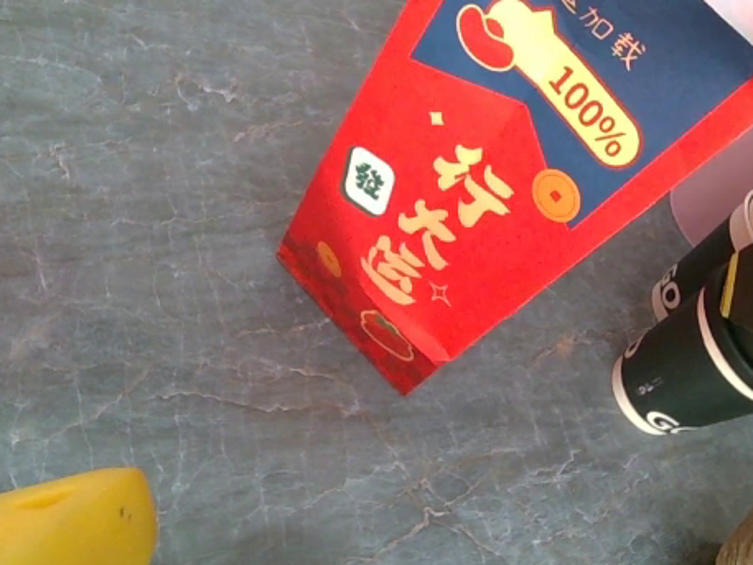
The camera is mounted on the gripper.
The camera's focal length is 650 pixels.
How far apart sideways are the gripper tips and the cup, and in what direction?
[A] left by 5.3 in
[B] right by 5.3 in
B
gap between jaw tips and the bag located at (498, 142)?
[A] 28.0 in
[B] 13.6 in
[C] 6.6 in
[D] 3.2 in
C
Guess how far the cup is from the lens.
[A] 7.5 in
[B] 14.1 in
B
